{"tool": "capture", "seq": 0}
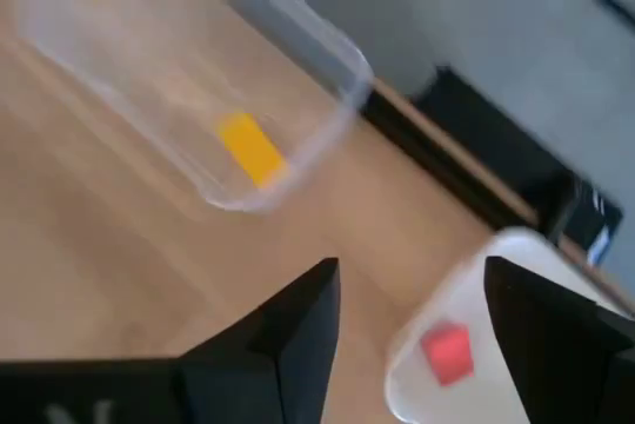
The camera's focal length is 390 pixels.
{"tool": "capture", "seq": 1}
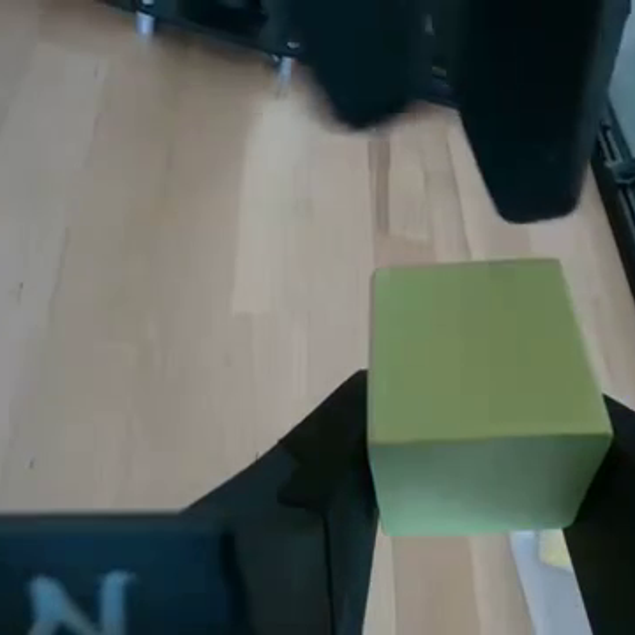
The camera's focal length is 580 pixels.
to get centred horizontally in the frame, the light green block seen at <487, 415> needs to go left.
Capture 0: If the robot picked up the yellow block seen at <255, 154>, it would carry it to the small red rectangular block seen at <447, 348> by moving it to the right in the frame.
